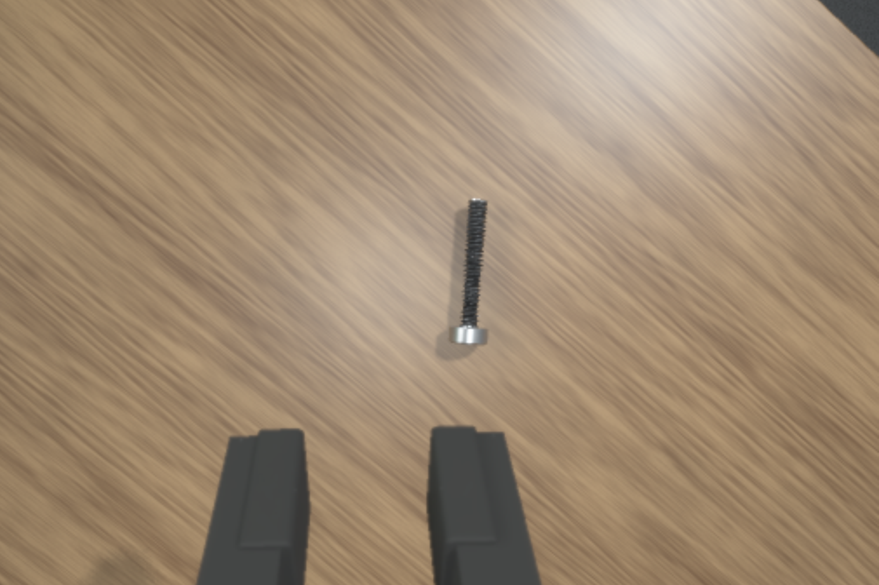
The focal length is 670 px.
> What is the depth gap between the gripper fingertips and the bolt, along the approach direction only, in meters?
0.121 m in the pointing direction.
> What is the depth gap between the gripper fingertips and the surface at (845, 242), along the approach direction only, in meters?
0.137 m in the pointing direction.
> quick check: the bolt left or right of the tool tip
From what I can see, right.
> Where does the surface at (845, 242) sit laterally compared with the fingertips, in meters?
0.194 m right, roughly.
